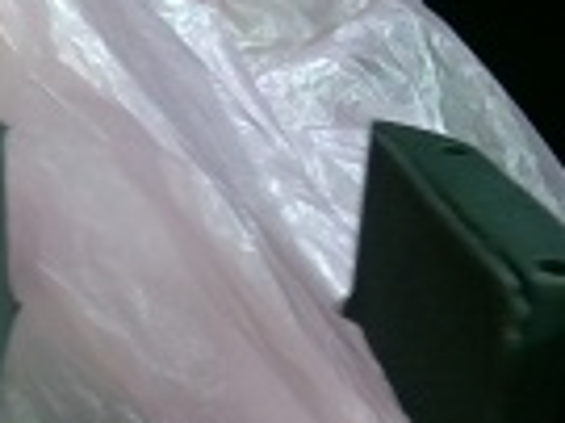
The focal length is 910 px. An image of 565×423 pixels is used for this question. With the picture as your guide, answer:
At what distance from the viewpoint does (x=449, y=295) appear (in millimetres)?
90

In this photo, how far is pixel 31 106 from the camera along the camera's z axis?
0.424ft

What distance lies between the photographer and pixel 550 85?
1038 millimetres

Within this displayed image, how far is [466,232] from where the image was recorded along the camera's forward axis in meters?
0.088

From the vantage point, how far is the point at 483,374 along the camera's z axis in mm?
85

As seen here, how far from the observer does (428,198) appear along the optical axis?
0.308 feet
